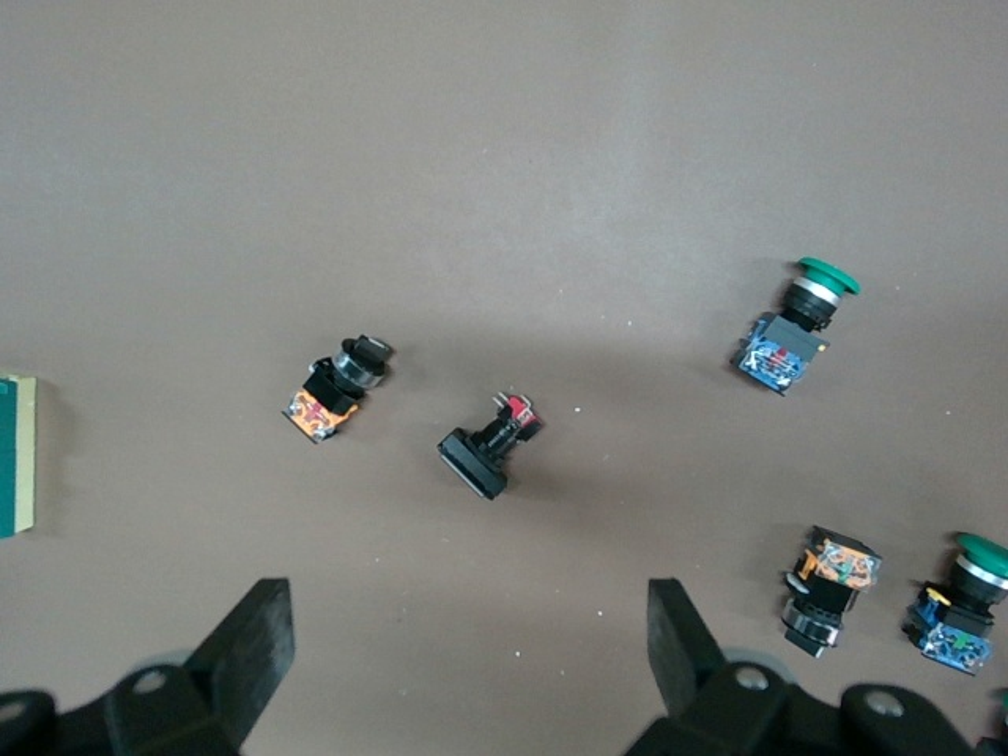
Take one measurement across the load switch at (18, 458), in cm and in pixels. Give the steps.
True size ≈ 12.2 cm
Edge pixels: (18, 375), (18, 533)
Size in the image = 533 − 375 = 158 px
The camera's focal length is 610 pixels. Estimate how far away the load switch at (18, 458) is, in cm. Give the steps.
Depth = focal length × true size / size in the image = 610 × 12.2 / 158 = 47.1 cm
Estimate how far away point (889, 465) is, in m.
0.386
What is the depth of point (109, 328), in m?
0.444
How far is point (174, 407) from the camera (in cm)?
44.6
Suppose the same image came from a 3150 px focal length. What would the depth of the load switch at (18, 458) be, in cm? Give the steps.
Depth = focal length × true size / size in the image = 3150 × 12.2 / 158 = 243.2 cm
